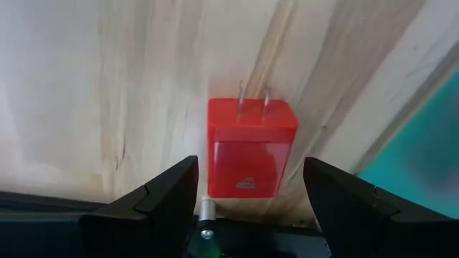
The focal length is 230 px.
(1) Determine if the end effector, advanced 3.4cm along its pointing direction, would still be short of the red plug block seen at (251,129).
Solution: No.
